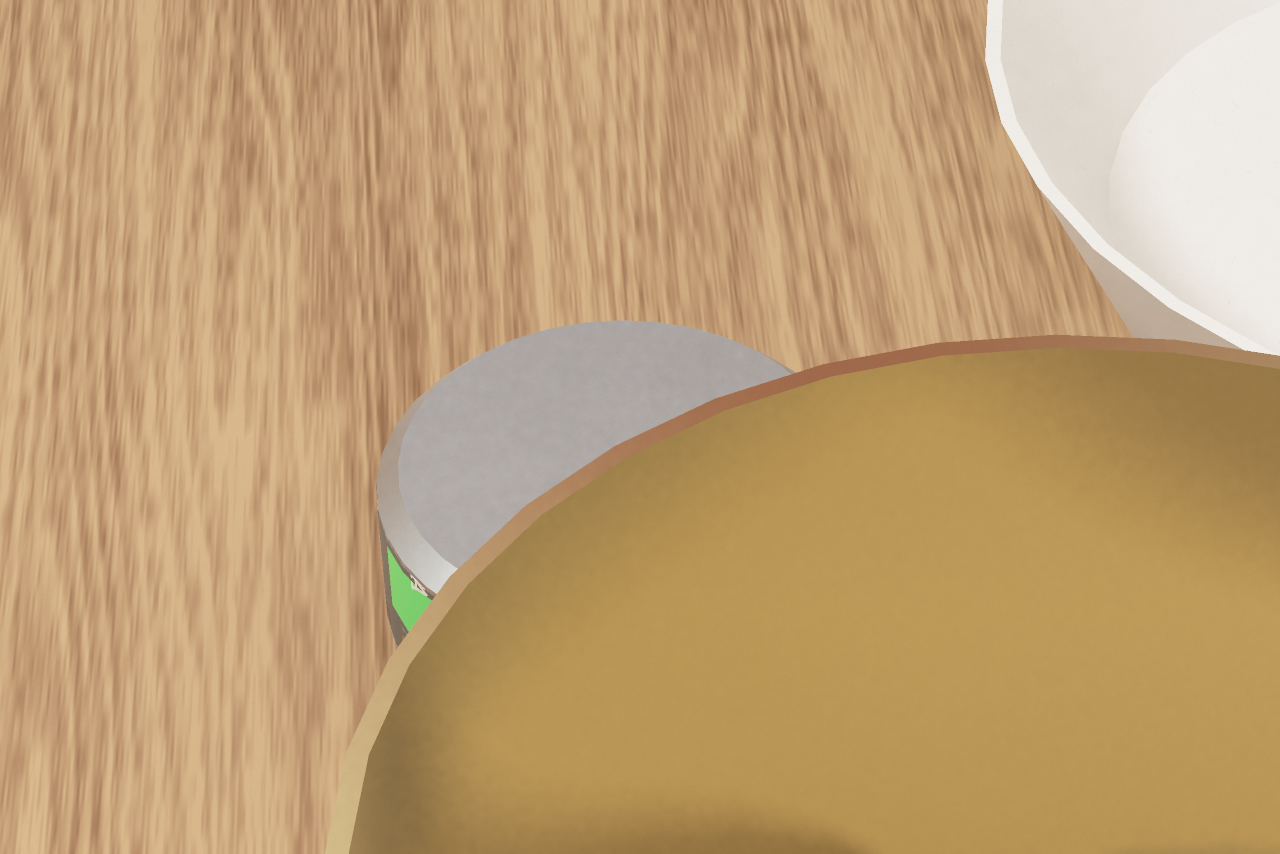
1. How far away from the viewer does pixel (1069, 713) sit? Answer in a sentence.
The estimated depth of pixel (1069, 713) from the camera is 22.1 inches.
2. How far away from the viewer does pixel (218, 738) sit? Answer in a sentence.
The estimated depth of pixel (218, 738) from the camera is 24.3 inches.
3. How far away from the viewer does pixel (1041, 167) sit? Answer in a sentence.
The estimated depth of pixel (1041, 167) from the camera is 26.1 inches.
